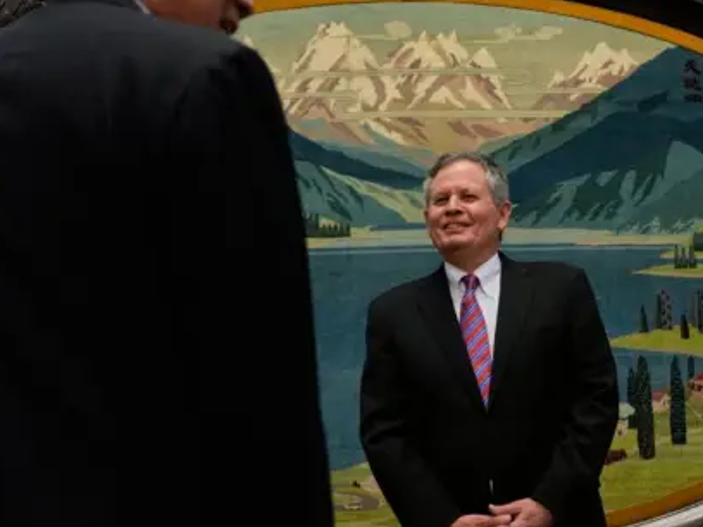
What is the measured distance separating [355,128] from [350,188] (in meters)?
0.17

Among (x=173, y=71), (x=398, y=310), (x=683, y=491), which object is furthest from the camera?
(x=683, y=491)

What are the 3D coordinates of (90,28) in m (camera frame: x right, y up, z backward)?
(-0.26, 0.23, -1.33)

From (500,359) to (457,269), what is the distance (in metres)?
0.26

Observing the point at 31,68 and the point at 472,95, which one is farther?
the point at 472,95

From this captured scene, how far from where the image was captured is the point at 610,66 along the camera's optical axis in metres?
3.68

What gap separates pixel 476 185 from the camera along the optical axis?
2931 millimetres

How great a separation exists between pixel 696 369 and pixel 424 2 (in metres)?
1.28

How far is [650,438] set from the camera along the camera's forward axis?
3567 millimetres

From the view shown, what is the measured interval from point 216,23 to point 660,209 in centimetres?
244

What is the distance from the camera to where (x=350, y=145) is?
12.3 feet

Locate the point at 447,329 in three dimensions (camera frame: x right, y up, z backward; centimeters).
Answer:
(21, -14, -282)

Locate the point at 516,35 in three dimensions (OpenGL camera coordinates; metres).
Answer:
(0.46, 0.64, -3.69)

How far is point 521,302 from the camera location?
2817 mm

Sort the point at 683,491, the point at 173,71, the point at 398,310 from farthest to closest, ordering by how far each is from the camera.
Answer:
1. the point at 683,491
2. the point at 398,310
3. the point at 173,71

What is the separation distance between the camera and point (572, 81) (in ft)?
12.1

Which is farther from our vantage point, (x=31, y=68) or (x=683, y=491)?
(x=683, y=491)

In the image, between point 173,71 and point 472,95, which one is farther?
point 472,95

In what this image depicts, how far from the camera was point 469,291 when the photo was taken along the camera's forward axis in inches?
113

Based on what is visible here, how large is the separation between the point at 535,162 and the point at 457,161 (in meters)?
0.77

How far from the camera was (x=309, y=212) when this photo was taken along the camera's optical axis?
149 inches

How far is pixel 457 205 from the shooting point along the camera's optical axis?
2.90m

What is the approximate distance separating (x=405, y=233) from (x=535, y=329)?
1024 millimetres
